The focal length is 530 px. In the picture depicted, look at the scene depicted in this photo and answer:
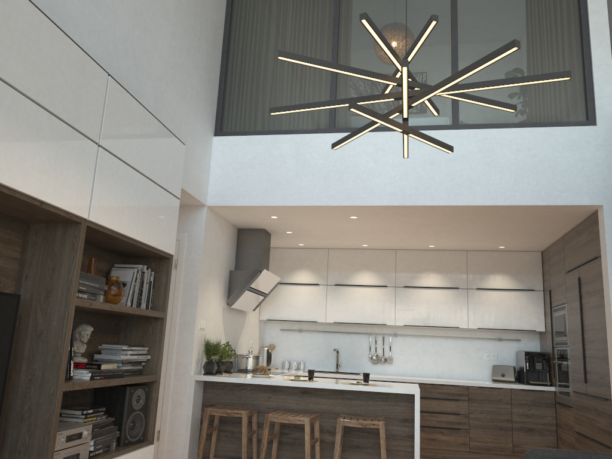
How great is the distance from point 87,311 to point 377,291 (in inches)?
165

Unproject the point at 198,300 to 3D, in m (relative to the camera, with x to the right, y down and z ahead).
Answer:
(-0.98, 0.65, 4.83)

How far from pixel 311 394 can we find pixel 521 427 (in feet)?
8.57

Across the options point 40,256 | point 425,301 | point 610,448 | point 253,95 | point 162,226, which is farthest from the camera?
point 425,301

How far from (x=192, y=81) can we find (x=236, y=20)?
122 cm

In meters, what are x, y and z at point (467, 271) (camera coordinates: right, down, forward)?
(1.97, 0.52, 6.48)

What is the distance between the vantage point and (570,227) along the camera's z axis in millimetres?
5145

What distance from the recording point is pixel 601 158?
445cm

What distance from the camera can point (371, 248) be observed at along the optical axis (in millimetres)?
6733

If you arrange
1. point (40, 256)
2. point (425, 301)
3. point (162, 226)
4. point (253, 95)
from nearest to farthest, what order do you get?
point (40, 256), point (162, 226), point (253, 95), point (425, 301)

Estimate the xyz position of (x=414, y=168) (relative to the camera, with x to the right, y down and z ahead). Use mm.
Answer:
(967, -541, 4727)

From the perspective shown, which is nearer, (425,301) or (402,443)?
(402,443)

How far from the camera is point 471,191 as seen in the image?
15.0 feet

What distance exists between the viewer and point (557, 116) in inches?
183

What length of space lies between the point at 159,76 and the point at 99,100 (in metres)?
1.47

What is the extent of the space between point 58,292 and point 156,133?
1.20m

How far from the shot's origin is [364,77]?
2.09 metres

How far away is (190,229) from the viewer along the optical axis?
500 cm

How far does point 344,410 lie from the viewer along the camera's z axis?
4.59 metres

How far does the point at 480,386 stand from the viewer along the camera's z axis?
19.3ft

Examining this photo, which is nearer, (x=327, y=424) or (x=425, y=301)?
(x=327, y=424)

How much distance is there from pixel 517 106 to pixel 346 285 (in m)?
3.01
